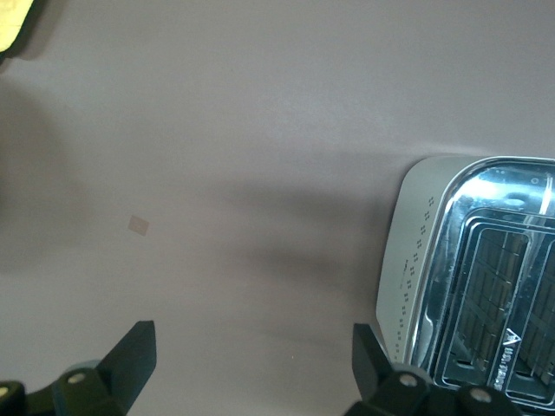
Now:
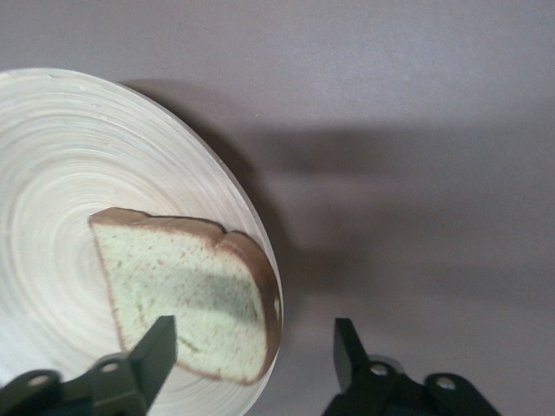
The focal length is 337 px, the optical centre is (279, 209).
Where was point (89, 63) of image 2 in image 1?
[106, 97]
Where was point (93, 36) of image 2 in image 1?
[111, 86]
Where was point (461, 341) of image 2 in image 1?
[269, 261]
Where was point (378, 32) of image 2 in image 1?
[242, 111]
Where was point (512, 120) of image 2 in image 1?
[292, 157]
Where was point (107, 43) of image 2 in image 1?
[117, 90]
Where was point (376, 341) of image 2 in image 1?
[230, 259]
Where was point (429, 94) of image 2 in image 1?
[260, 141]
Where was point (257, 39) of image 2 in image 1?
[190, 104]
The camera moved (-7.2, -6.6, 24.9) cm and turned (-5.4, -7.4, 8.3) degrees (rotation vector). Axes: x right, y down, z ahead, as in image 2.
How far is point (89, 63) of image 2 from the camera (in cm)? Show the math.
In image 1: (106, 97)
Lens distortion: small
Without the rotation = (106, 97) rotated by (5.4, 7.4, -8.3) degrees = (137, 91)
Disparity in x = 137 − 89 = 48 px
Pixels from centre = 137 − 279 = -142 px
Depth = (focal length × move right − pixels from centre × move ahead) / disparity = (337 × (-7.2) − (-142) × 24.9) / 48 = (-2426.4 − (-3535.8)) / 48 = 1109.4 / 48 = 23.1 cm
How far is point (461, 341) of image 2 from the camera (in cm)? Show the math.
In image 1: (269, 261)
Lens distortion: small
Without the rotation = (269, 261) rotated by (5.4, 7.4, -8.3) degrees = (318, 227)
Disparity in x = 318 − 461 = -143 px
Pixels from centre = 318 − 279 = 39 px
Depth = (focal length × move right − pixels from centre × move ahead) / disparity = (337 × (-7.2) − 39 × 24.9) / (-143) = (-2426.4 − 971.1) / (-143) = -3397.5 / (-143) = 23.8 cm
